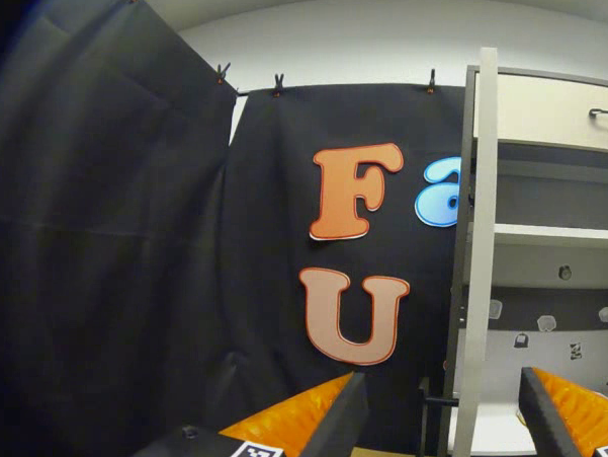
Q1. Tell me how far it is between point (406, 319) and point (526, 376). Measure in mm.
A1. 727

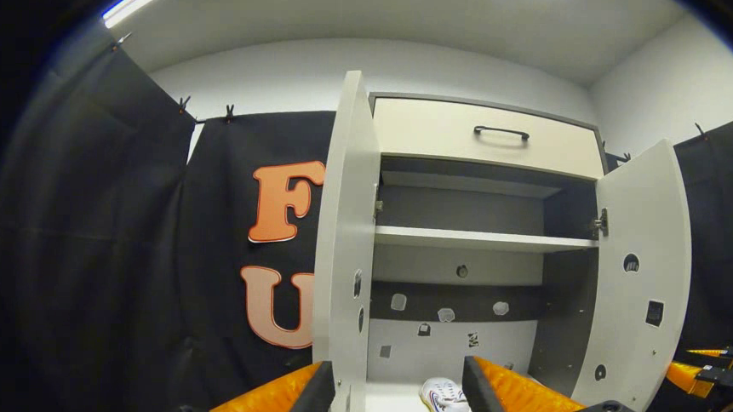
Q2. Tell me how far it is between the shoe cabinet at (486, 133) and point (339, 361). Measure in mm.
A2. 498

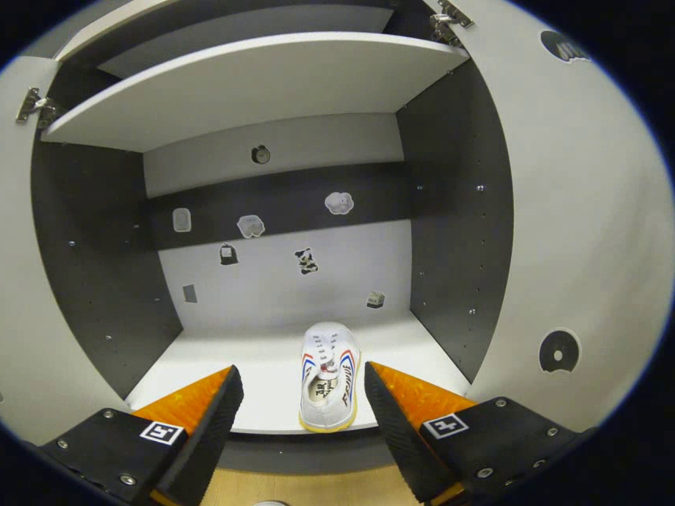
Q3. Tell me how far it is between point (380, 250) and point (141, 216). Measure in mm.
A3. 469

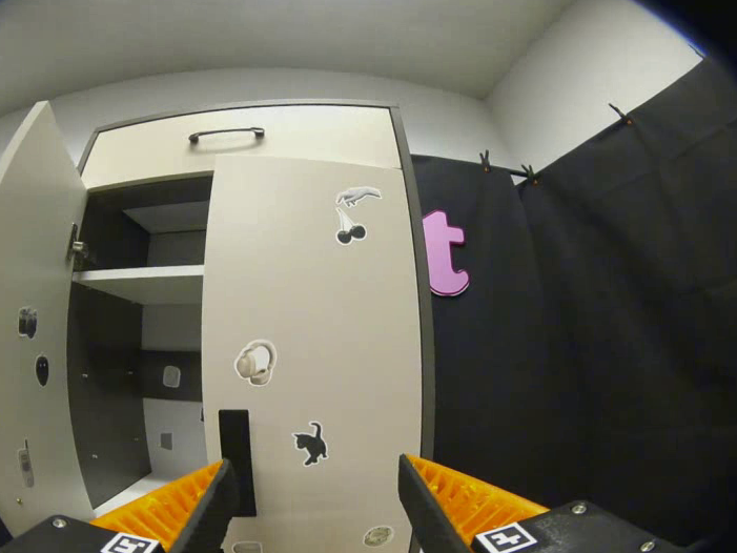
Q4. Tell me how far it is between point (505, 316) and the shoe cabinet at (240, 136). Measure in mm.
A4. 856

